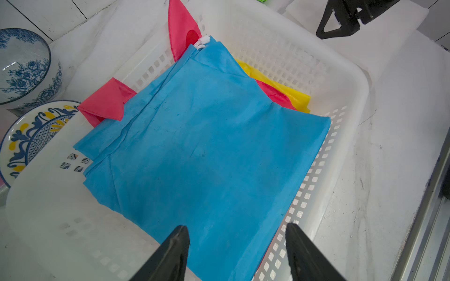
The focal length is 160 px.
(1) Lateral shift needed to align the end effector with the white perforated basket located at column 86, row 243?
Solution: 5.6 in left
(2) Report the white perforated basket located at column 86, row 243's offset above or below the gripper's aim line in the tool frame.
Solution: 2.7 in down
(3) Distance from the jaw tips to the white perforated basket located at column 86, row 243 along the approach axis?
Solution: About 1.3 in
